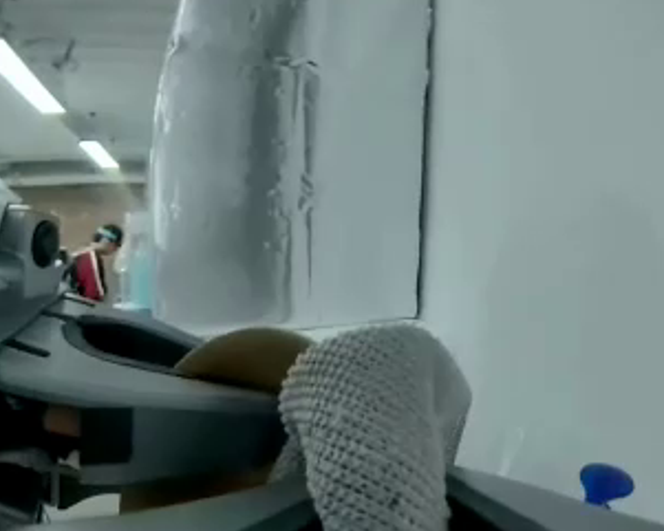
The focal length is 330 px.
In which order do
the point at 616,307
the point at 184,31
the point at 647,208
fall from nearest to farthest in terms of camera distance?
1. the point at 647,208
2. the point at 616,307
3. the point at 184,31

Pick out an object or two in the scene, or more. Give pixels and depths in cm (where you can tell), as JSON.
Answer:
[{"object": "bowl", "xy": [239, 358], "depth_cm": 11.9}, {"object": "grey knitted cloth", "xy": [378, 483]}]

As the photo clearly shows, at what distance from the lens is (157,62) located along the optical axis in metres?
2.336

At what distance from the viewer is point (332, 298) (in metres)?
0.441

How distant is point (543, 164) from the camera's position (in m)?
0.296

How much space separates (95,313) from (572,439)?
381mm

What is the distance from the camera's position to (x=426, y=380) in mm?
80

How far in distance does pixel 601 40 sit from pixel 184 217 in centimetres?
47.5

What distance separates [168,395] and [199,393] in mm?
11

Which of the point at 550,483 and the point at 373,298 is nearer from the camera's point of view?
the point at 550,483

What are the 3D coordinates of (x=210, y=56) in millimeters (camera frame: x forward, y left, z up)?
(364, 151, 245)

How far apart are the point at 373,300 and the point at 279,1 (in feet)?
1.397

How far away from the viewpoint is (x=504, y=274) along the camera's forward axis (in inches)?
13.45

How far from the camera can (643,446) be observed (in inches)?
7.06

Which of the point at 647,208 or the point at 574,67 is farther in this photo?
the point at 574,67

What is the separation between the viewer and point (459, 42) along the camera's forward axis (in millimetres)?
415

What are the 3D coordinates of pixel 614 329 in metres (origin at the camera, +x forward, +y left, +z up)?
(0.220, -0.243, -0.054)

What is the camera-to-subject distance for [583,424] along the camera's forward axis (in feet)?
0.773
